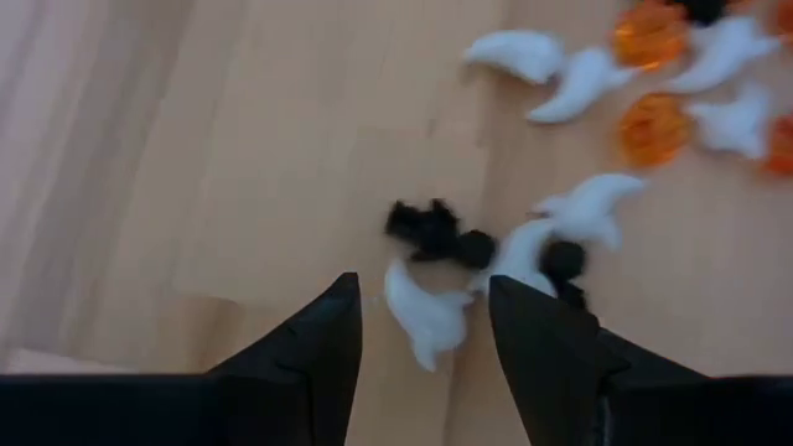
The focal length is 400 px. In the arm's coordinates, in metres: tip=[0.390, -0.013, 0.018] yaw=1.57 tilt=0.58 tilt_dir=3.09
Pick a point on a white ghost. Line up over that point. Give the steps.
White ghost: pixel (579, 209)
Where the gripper would land: (431, 299)
Gap right in the image ≈ 0.047 m
Gap up in the image ≈ 0.028 m
Image right, in the arm's axes = (cos(yaw), sin(yaw)) = (cos(1.57), sin(1.57)) = (0.001, 1.000)
Image up, in the arm's axes = (-sin(yaw), cos(yaw)) = (-1.000, 0.001)
Move = gap right × image right + gap up × image up = 0.047 × (0.001, 1.000) + 0.028 × (-1.000, 0.001) = (-0.028, 0.047) m
Goal = tip + move = (0.390, -0.013) + (-0.028, 0.047) = (0.362, 0.034) m
Length of the move = √((-0.028)² + 0.047²) = 0.055 m
Lined up before moving (within 0.02 m)? 0.055 ≥ 0.02, so no
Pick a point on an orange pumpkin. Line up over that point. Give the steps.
Orange pumpkin: pixel (651, 30)
Where the gripper would land: (431, 299)
Gap right in the image ≈ 0.079 m
Gap up in the image ≈ 0.093 m
Image right, in the arm's axes = (cos(yaw), sin(yaw)) = (cos(1.57), sin(1.57)) = (0.001, 1.000)
Image up, in the arm's axes = (-sin(yaw), cos(yaw)) = (-1.000, 0.001)
Move = gap right × image right + gap up × image up = 0.079 × (0.001, 1.000) + 0.093 × (-1.000, 0.001) = (-0.093, 0.079) m
Goal = tip + move = (0.390, -0.013) + (-0.093, 0.079) = (0.297, 0.066) m
Length of the move = √((-0.093)² + 0.079²) = 0.122 m
Lined up before moving (within 0.02 m)? 0.122 ≥ 0.02, so no
